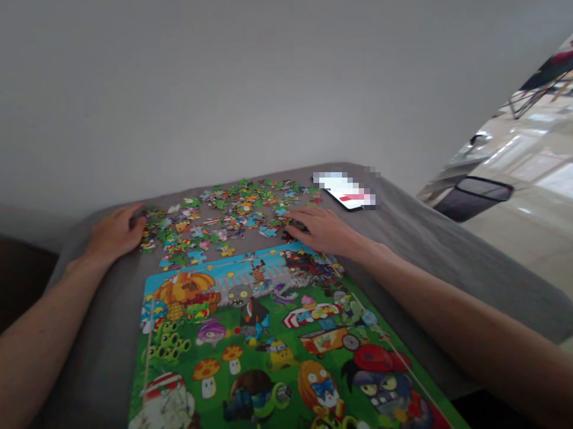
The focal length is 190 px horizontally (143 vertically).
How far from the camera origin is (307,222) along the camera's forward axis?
0.303 meters

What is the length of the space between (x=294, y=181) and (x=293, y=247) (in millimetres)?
228

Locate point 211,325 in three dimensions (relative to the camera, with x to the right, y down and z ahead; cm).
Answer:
(-9.5, 18.9, 23.1)

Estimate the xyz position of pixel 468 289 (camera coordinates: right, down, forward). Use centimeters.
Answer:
(24.0, 13.4, 28.9)

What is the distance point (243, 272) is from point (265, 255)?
4.9 cm

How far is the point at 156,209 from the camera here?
1.239 ft

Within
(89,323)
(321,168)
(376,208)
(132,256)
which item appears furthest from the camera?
(321,168)

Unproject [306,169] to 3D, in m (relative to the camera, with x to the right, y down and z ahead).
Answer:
(0.051, -0.155, 0.507)

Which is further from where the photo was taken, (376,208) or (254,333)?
(376,208)

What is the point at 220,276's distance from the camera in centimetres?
28.3

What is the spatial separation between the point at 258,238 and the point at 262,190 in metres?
0.169

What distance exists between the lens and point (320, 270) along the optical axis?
303mm

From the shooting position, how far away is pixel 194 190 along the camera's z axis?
427 millimetres

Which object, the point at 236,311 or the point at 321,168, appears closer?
the point at 236,311

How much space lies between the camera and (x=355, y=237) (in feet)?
0.915

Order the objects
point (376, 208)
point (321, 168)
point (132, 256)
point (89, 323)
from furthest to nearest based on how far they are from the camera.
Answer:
point (321, 168)
point (376, 208)
point (132, 256)
point (89, 323)

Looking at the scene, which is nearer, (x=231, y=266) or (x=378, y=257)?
(x=378, y=257)

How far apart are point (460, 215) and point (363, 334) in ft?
3.990

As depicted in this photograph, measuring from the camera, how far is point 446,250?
1.111ft

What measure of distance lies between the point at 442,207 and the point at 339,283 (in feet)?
3.889

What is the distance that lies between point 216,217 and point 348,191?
0.962ft

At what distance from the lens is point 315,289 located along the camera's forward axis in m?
0.279

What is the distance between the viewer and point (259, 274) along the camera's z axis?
29.2 centimetres
